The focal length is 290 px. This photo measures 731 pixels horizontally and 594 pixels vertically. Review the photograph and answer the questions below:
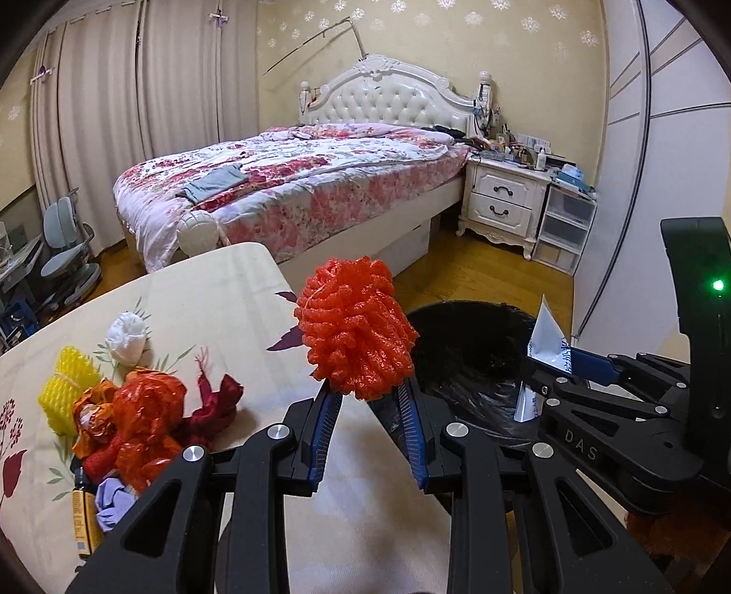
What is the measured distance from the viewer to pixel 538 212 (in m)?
1.449

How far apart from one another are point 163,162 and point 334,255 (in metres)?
1.570

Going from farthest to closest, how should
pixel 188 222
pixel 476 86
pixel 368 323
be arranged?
pixel 476 86
pixel 188 222
pixel 368 323

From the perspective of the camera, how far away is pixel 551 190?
1.359 metres

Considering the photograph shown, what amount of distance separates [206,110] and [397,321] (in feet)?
10.561

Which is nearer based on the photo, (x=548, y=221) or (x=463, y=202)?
(x=548, y=221)

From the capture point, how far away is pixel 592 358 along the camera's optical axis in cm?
14.2

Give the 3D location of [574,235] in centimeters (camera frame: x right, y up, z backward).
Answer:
(130.2, 39.9, -140.5)

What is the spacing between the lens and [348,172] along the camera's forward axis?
0.870m

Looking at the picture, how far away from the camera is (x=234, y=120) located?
2441mm

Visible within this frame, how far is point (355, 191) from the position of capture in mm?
901

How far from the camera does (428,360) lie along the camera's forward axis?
1.203ft

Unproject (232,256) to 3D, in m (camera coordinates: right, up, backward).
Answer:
(-0.178, 0.056, -0.353)

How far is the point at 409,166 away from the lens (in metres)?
1.112

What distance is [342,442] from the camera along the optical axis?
6.42 inches

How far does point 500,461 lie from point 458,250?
1.754m

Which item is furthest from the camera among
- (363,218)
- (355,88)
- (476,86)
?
(355,88)

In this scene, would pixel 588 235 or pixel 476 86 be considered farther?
pixel 476 86

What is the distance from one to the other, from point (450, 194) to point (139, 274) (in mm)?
2165

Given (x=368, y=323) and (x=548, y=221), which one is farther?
(x=548, y=221)

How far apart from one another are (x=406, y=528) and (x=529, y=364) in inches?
4.92

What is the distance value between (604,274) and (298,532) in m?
1.285

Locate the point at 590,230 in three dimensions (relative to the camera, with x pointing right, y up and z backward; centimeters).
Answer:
(135.2, 41.6, -129.8)
